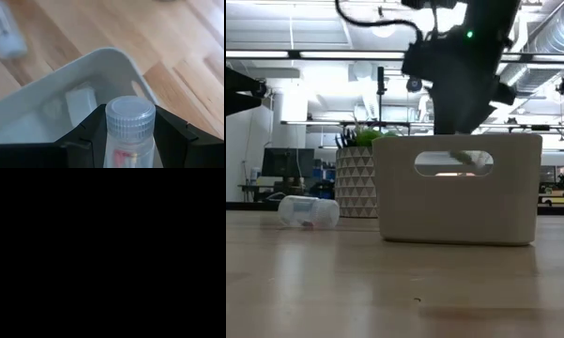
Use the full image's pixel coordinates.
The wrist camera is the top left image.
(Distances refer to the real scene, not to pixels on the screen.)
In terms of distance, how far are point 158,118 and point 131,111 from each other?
0.016 metres

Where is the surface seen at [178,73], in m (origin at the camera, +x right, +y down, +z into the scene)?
(0.099, -0.016, 0.223)

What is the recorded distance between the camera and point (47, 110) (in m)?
0.197

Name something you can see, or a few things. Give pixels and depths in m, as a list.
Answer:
- capped pill bottle [129,122]: 0.085 m

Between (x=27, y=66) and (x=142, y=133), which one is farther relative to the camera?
(x=27, y=66)

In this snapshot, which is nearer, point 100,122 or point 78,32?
point 100,122

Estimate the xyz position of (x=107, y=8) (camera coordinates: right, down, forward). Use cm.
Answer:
(-0.7, -11.2, 22.5)

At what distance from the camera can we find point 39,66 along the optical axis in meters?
0.205

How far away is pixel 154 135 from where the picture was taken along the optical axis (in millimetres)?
94

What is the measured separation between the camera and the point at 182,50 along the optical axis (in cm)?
22.8

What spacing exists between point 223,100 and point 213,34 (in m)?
0.106

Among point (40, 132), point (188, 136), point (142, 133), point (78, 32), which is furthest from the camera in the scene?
point (78, 32)

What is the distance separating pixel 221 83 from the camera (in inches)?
8.94

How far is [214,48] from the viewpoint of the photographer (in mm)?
233

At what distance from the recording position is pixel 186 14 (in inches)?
9.28

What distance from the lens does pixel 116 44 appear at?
0.722 feet

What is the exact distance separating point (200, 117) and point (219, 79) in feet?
0.219
